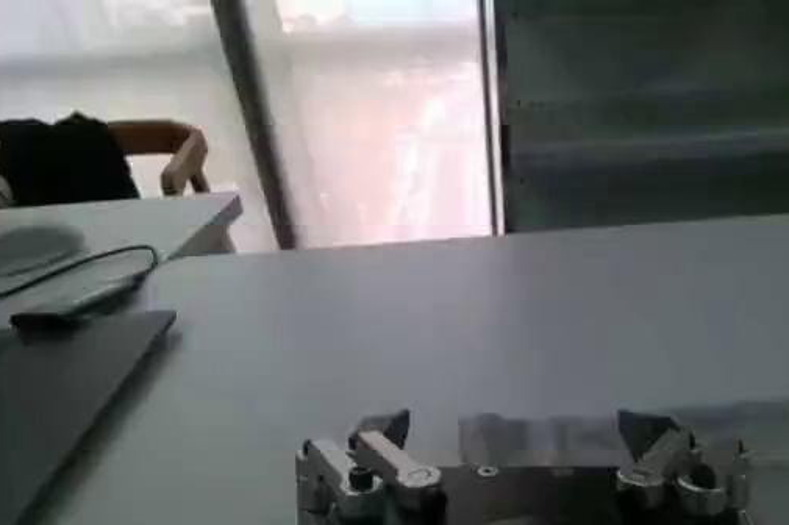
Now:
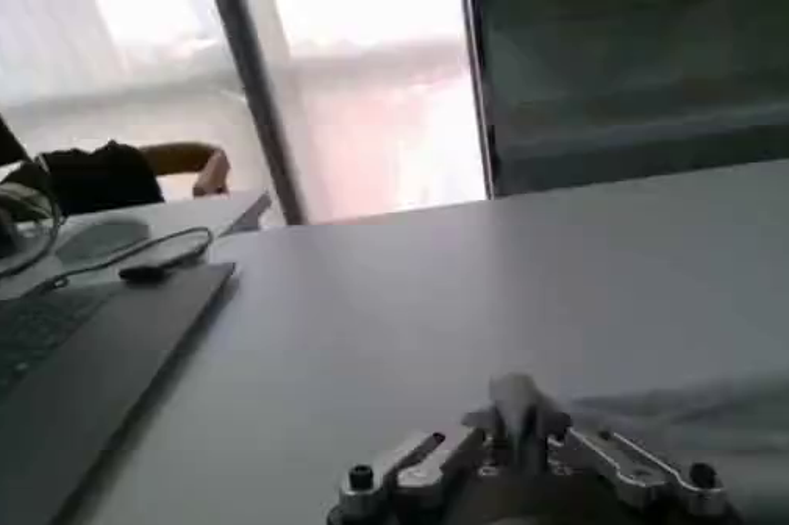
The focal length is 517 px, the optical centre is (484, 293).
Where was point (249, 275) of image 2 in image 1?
[194, 327]
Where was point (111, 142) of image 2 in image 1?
[75, 114]
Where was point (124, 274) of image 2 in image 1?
[17, 320]
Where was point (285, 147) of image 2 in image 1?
[272, 132]
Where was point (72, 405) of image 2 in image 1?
out of view
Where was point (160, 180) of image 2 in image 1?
[129, 160]
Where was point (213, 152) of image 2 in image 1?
[189, 133]
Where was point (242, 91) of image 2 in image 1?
[229, 66]
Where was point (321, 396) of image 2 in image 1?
out of view
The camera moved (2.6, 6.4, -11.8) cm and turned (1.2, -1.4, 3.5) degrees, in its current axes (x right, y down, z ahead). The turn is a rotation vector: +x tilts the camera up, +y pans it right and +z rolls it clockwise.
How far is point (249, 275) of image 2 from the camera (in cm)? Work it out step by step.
In image 1: (194, 327)
Lens distortion: small
With the camera's turn undone = (194, 327) rotated by (-1.2, 1.4, -3.5) degrees = (213, 354)
Parallax in y = 354 - 275 = 79 px
Pixels from centre = 354 - 293 = 61 px
Depth = (focal length × move down - pixels from centre × move ahead) / parallax = (517 × 6.4 - 61 × (-11.8)) / 79 = (3308.8 - (-719.8)) / 79 = 4028.6 / 79 = 51.0 cm
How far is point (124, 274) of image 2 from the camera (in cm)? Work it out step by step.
In image 1: (17, 320)
Lens distortion: small
With the camera's turn undone = (17, 320) rotated by (-1.2, 1.4, -3.5) degrees = (41, 358)
Parallax in y = 358 - 274 = 84 px
Pixels from centre = 358 - 293 = 65 px
Depth = (focal length × move down - pixels from centre × move ahead) / parallax = (517 × 6.4 - 65 × (-11.8)) / 84 = (3308.8 - (-767)) / 84 = 4075.8 / 84 = 48.5 cm
